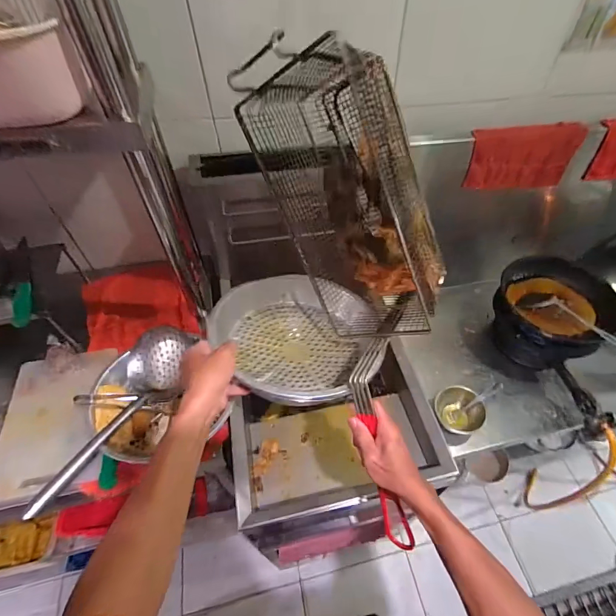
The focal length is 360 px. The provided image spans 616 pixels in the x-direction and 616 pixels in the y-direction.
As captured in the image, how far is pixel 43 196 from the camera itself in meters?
0.892

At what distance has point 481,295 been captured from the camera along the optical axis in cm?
118.1

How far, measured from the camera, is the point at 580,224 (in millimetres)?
1622

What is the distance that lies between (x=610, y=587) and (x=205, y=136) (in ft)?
6.552

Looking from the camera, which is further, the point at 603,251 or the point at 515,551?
the point at 603,251

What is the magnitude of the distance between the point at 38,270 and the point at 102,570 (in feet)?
2.523

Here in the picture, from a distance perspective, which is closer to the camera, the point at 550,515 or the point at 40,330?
the point at 40,330

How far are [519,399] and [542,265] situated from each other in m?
0.402

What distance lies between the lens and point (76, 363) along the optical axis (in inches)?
32.90

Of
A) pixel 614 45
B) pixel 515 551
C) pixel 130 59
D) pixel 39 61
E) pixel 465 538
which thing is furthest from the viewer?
pixel 515 551

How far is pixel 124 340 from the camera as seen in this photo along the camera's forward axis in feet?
2.919

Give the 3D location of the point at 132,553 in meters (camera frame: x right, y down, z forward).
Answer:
(-0.152, 0.217, 0.305)

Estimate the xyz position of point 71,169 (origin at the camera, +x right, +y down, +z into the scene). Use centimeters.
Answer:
(-52.5, -30.0, 89.3)

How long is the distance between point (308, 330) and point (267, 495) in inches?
13.21

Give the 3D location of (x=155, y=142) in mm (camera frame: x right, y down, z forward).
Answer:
(-306, -331, 806)

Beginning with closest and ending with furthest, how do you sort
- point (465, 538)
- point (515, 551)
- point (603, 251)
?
point (465, 538)
point (515, 551)
point (603, 251)

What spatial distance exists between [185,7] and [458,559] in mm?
963

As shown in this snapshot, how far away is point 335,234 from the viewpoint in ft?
1.814

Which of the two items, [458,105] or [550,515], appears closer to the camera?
[458,105]

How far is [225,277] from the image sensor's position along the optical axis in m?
0.976

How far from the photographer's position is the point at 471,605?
35.2 cm

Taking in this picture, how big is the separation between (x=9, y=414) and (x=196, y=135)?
69.6 cm

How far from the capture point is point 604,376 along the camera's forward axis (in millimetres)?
1031
